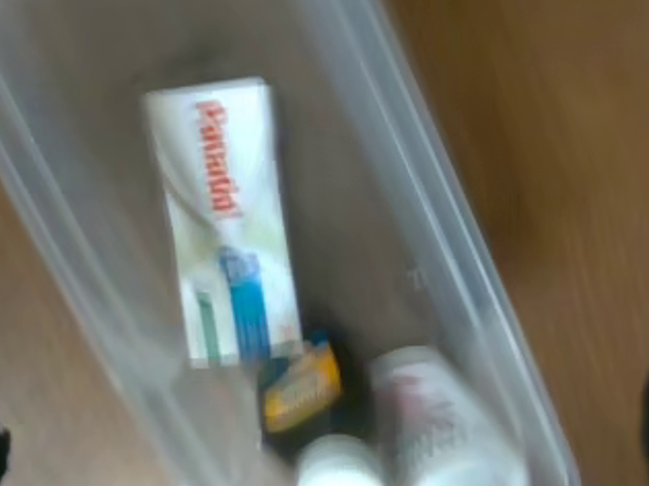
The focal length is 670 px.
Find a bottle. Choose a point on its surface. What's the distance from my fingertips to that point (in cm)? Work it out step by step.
Where the fingertips would meet: pixel (287, 411), depth ≈ 9.5 cm
Bottle: pixel (456, 468), depth ≈ 23.5 cm
Forward = object depth − fingertip depth = 23.5 − 9.5 = 14.0 cm
Right of the fingertips ≈ 5.9 cm
Down from the fingertips ≈ 7.2 cm
Total distance = √(forward² + right² + down²) = √(14.0² + 5.9² + 7.2²) = 16.8 cm
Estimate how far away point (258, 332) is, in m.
0.294
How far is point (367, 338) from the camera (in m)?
0.331
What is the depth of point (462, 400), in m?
0.267
